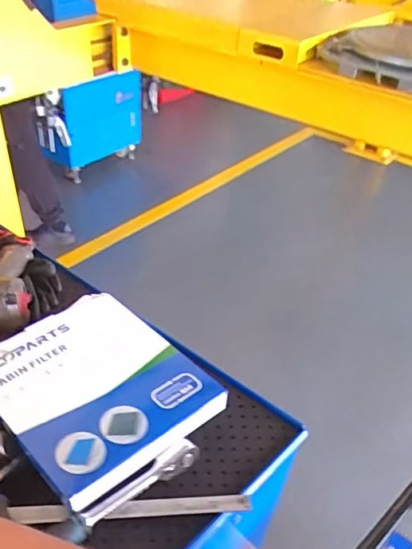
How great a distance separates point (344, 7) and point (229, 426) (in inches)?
93.67

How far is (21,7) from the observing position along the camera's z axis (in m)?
1.357

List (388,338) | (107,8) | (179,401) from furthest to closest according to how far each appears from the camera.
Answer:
(388,338) > (107,8) > (179,401)

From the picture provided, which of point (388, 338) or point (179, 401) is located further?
point (388, 338)

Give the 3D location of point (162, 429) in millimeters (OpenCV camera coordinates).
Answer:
(-45, 165, 492)

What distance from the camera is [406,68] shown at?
3.909 feet

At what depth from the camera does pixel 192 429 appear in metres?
0.520

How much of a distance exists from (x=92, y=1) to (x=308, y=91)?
29.15 inches

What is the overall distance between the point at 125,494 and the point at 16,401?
0.519 ft

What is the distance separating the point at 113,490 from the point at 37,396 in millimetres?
136

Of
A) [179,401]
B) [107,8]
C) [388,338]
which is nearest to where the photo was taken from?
[179,401]

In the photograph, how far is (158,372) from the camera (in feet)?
1.804

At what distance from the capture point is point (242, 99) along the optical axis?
1541 mm

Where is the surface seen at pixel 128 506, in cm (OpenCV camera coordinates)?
(-7.8, 23.6, 45.9)

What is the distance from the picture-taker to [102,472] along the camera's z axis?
443 mm

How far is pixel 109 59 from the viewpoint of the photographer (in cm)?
163.8

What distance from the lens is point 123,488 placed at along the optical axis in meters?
0.461

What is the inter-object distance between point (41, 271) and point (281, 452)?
433 millimetres

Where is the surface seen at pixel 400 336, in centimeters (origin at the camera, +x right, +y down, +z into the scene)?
(86.8, 30.8, 229.1)

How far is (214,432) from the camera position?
1.820ft

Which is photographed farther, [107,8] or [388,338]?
[388,338]

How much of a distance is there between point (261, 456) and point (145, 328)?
0.207 metres
